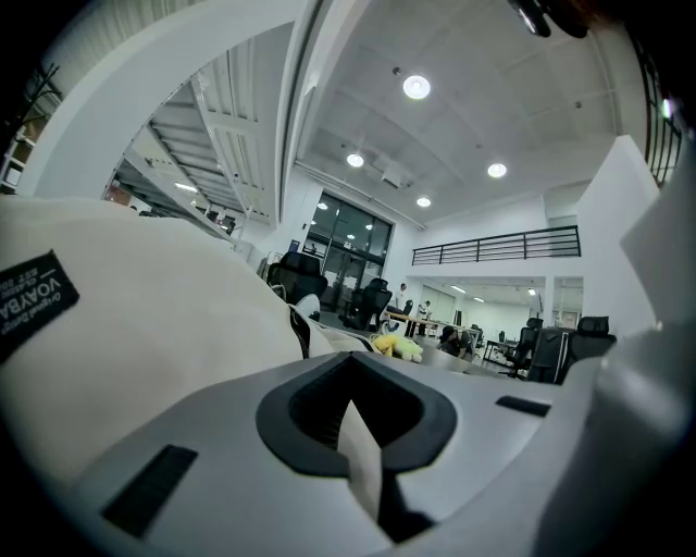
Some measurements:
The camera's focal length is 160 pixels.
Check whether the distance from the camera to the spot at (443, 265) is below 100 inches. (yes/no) no
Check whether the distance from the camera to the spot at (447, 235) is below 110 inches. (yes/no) no
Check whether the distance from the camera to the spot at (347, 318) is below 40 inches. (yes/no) no
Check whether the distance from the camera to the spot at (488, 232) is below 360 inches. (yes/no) yes
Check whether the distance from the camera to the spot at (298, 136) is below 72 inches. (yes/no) no
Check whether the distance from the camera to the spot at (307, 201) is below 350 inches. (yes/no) yes
